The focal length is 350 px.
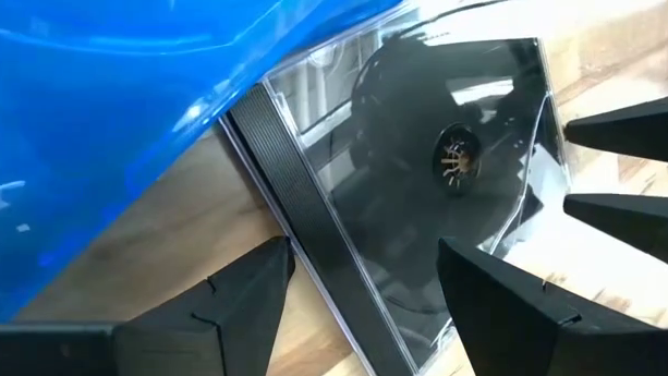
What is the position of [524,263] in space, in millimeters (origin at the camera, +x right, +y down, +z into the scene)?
(93, 37, 169)

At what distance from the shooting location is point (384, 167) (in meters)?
0.127

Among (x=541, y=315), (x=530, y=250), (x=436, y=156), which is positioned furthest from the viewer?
(x=530, y=250)

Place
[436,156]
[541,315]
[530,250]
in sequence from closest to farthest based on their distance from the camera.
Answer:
[541,315] → [436,156] → [530,250]

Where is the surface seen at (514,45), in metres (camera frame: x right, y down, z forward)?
(0.080, -0.063, 0.156)

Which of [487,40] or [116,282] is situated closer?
[116,282]

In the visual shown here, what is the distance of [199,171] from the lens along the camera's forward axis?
9.4 centimetres

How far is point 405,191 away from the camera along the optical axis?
13.4 cm

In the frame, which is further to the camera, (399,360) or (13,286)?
(399,360)

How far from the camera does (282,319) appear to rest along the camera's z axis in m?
0.110

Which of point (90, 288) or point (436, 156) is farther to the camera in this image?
point (436, 156)

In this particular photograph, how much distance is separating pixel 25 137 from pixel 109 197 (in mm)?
19

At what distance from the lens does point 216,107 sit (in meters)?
0.088

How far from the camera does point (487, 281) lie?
3.10 inches

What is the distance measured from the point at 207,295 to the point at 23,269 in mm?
45

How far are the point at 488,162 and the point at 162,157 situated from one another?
0.132 m

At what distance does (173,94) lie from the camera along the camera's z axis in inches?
3.26

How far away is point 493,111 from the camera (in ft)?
0.509

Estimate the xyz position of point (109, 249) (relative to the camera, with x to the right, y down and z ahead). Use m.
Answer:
(-0.056, 0.015, 0.087)

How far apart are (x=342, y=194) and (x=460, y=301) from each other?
4.8cm

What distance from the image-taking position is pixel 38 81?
0.072 metres
